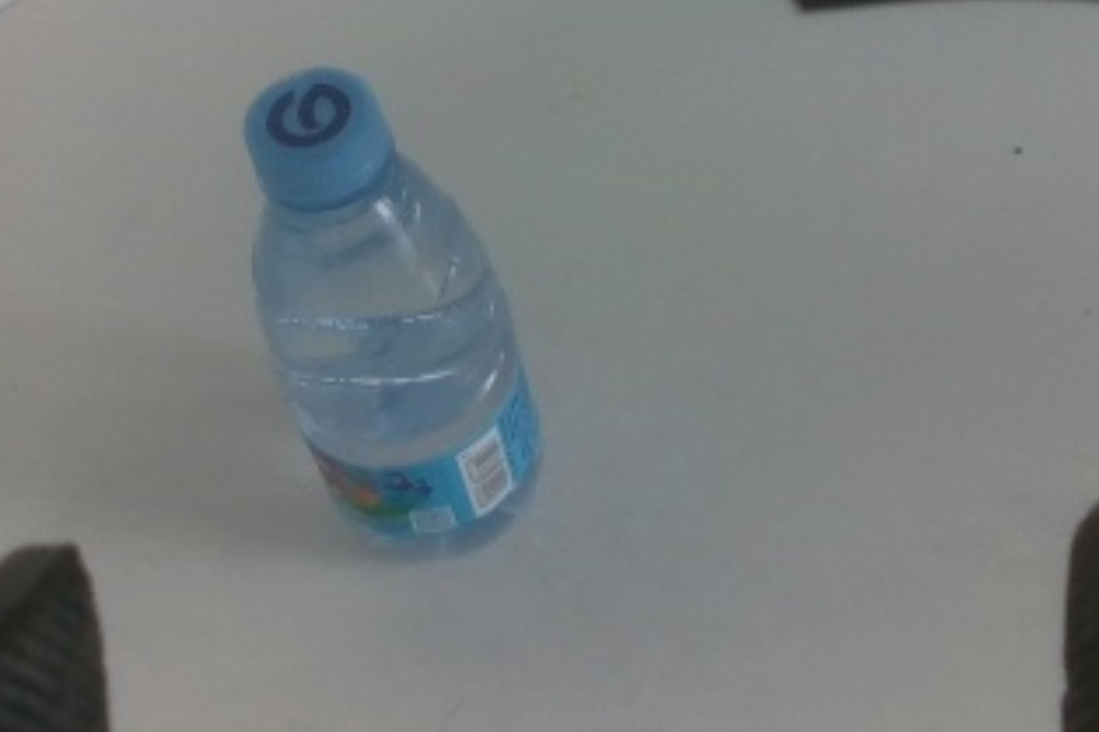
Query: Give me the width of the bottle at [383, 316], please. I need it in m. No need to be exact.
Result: 0.06m.
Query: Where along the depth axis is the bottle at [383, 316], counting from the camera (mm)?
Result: 375mm.
